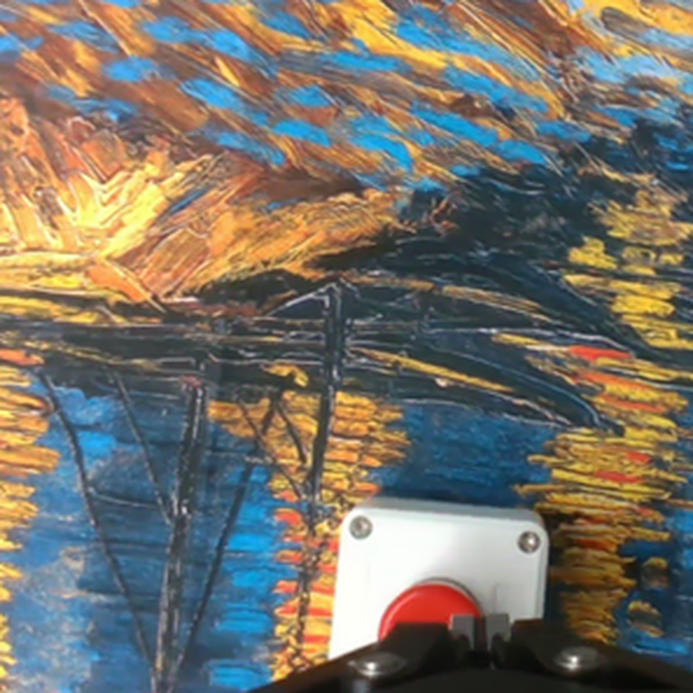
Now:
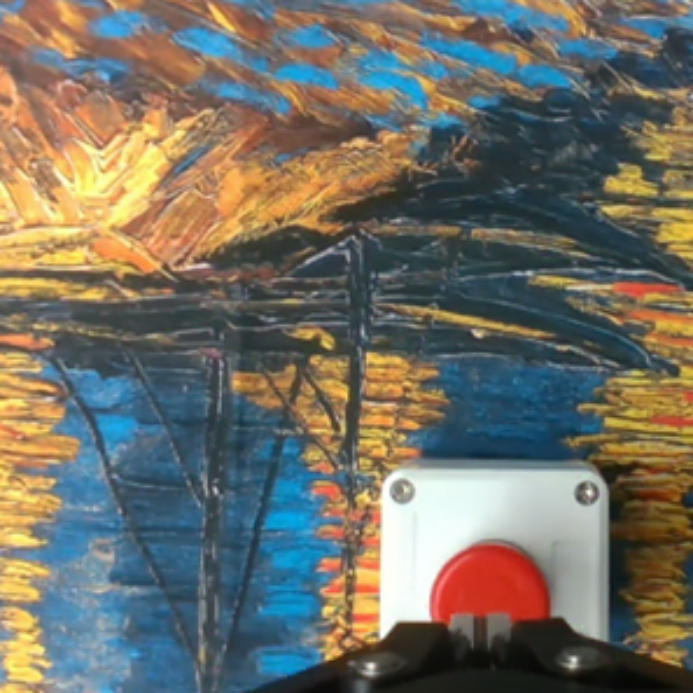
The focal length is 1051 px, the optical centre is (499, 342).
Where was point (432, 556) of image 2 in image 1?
[383, 590]
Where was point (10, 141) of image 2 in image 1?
[18, 168]
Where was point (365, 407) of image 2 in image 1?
[331, 442]
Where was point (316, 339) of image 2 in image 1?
[290, 376]
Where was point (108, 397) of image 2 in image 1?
[90, 415]
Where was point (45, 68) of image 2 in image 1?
[57, 104]
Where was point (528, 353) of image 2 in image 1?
[487, 404]
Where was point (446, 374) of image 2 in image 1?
[409, 418]
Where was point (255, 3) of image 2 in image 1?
[260, 61]
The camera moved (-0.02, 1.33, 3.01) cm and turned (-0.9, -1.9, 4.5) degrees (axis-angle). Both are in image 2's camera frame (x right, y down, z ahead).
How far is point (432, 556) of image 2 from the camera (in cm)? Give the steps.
Same point in image 1: (383, 590)
Lens distortion: small
Corrected for the turn = (383, 590) rotated by (0.9, 1.9, -4.5) degrees = (437, 579)
Shift in y = 579 − 556 = 23 px
Pixels from centre = 579 − 342 = 237 px
Depth = (focal length × move down − pixels from centre × move ahead) ÷ shift = (1051 × 1.33 − 237 × 3.01) ÷ 23 = (1397.83 − 713.37) ÷ 23 = 684.46 ÷ 23 = 29.8 cm
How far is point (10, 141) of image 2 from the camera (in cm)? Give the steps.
Same point in image 1: (18, 168)
Lens distortion: small
Corrected for the turn = (18, 168) rotated by (0.9, 1.9, -4.5) degrees = (46, 190)
Shift in y = 190 − 141 = 49 px
Pixels from centre = 190 − 342 = -152 px
Depth = (focal length × move down − pixels from centre × move ahead) ÷ shift = (1051 × 1.33 − (-152) × 3.01) ÷ 49 = (1397.83 − (-457.52)) ÷ 49 = 1855.35 ÷ 49 = 37.9 cm
